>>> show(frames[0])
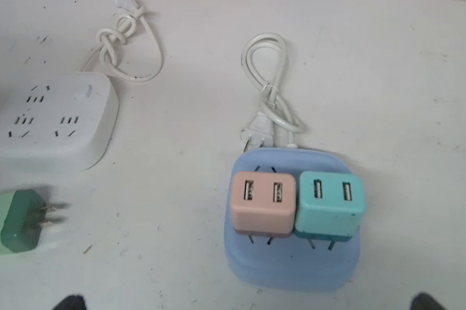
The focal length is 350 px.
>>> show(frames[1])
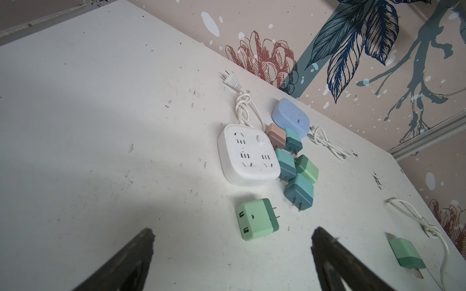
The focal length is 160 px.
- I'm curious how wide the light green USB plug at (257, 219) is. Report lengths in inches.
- 1.9 inches
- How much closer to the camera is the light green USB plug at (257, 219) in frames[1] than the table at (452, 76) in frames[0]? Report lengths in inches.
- 7.0 inches
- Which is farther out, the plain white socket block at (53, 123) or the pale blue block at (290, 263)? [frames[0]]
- The plain white socket block
